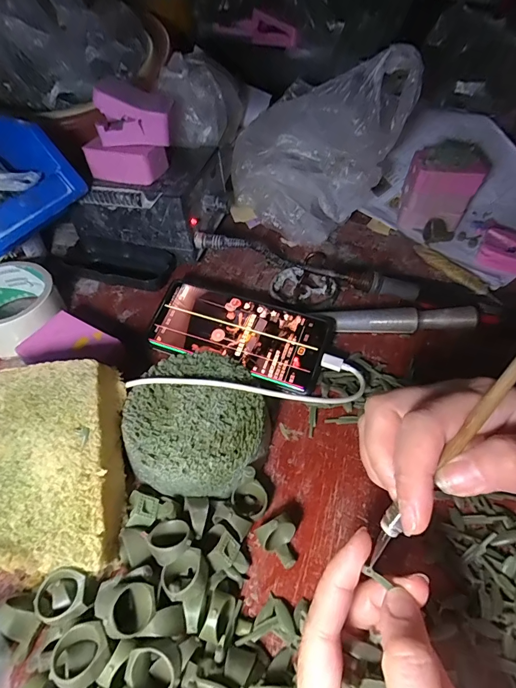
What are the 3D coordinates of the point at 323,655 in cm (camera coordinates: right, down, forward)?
(2.8, 13.6, 17.0)

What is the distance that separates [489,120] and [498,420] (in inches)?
21.28

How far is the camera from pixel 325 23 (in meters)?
0.448

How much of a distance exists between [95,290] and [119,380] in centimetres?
17.0

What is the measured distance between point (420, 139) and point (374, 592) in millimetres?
552

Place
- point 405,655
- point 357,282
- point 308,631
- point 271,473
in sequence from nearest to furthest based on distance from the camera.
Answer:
1. point 405,655
2. point 308,631
3. point 271,473
4. point 357,282

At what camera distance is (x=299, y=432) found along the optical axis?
1.034 feet

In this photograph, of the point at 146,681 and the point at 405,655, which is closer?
the point at 405,655

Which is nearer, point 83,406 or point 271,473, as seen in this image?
point 83,406

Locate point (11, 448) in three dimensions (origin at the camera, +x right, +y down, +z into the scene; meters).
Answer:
(-0.155, 0.066, 0.245)

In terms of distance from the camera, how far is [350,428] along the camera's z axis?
317 millimetres

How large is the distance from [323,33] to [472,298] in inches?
13.88

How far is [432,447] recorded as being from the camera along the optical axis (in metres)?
0.174

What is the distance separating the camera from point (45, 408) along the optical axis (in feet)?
0.825

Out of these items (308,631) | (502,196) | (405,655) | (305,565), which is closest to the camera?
(405,655)

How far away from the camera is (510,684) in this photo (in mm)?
215

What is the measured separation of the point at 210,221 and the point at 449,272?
0.914 ft

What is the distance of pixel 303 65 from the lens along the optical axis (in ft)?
1.631

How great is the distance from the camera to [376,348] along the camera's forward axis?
375mm

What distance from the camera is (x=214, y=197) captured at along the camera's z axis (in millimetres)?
424

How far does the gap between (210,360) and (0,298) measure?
0.249 metres

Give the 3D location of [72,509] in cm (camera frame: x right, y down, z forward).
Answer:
(-11.1, 9.9, 23.4)

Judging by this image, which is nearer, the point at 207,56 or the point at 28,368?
the point at 28,368
